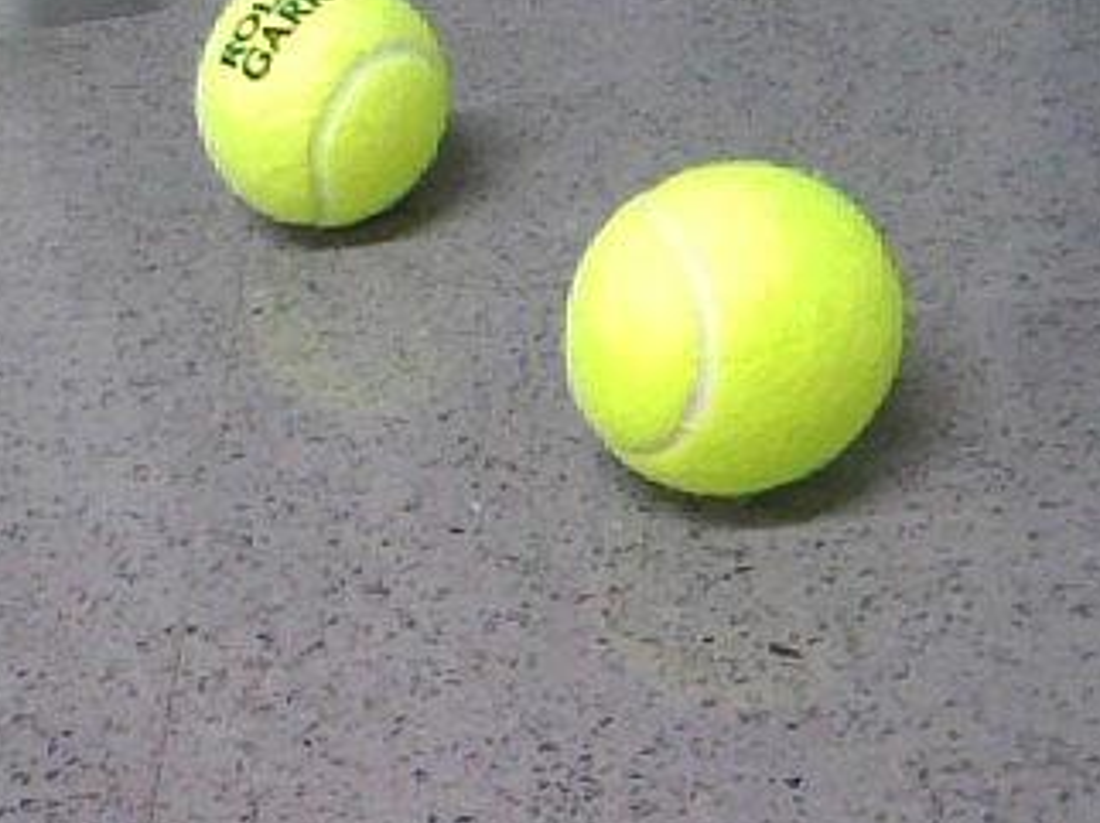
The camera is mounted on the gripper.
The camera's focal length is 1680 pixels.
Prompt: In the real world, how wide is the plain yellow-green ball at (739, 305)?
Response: 6.5 cm.

